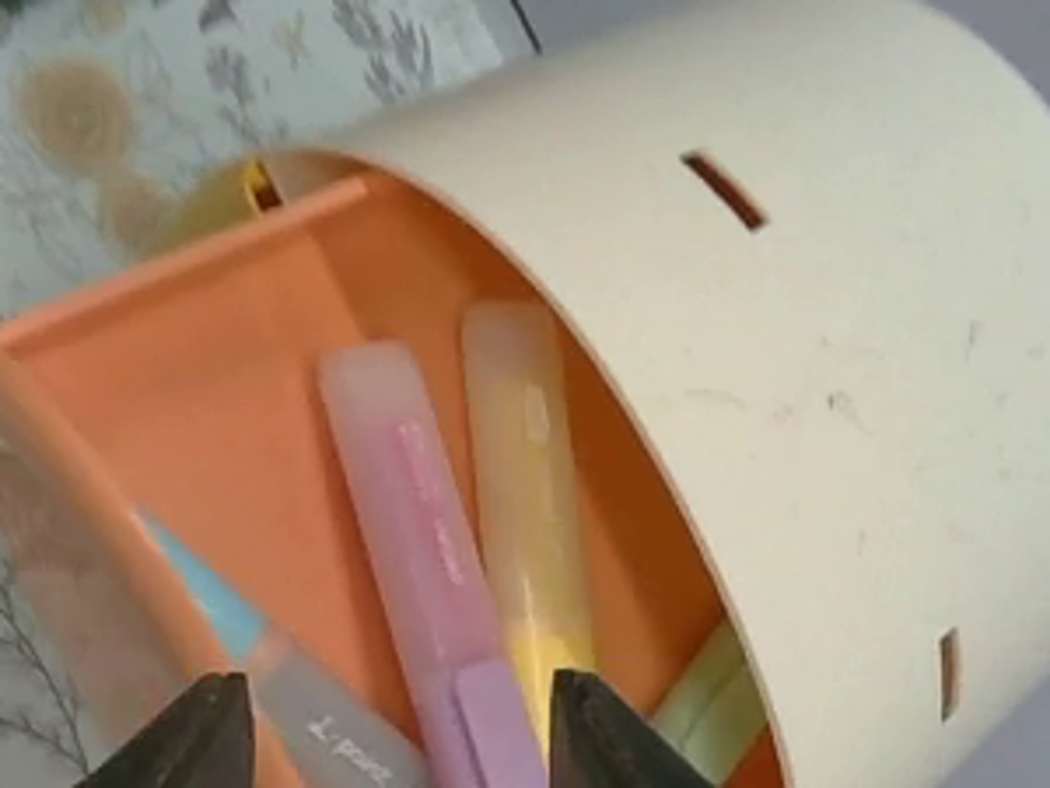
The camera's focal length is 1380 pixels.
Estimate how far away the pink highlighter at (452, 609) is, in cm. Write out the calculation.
Physical size ≈ 2.1 cm
Edges: (391, 628), (488, 599)
Apparent size = √((488 - 391)² + (628 - 599)²) = 101 px
Depth = focal length · physical size / apparent size = 1380 · 2.1 / 101 = 28.7 cm
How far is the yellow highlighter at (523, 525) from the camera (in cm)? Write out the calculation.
Physical size ≈ 2.2 cm
Edges: (479, 530), (577, 520)
Apparent size = √((577 - 479)² + (530 - 520)²) = 99 px
Depth = focal length · physical size / apparent size = 1380 · 2.2 / 99 = 30.7 cm
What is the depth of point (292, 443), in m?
0.299
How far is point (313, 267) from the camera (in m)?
0.302
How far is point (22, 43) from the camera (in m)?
0.467
